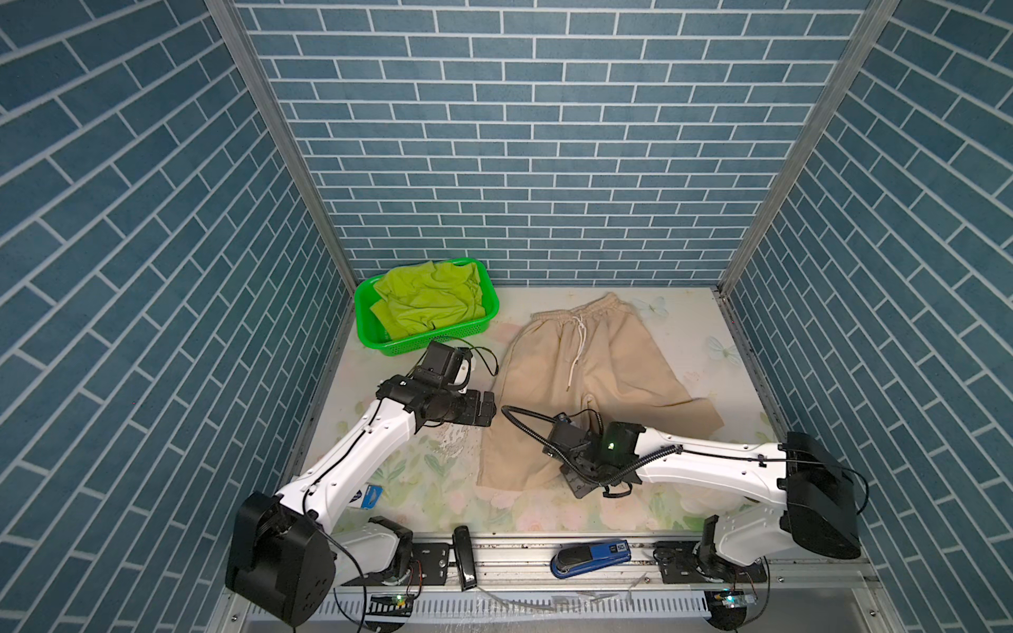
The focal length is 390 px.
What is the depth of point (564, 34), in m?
0.757
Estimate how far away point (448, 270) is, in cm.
118.1
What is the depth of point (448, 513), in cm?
81.9
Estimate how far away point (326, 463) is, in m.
0.462
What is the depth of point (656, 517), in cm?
81.2
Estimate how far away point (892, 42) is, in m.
0.719
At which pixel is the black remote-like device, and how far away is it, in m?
(462, 546), 0.750 m
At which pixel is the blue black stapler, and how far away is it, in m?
(570, 561), 0.705 m
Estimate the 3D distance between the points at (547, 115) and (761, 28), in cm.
43.9
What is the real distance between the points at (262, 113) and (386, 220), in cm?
35.0
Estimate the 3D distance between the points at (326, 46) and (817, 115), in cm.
105.4
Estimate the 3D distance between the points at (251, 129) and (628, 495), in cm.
103.4
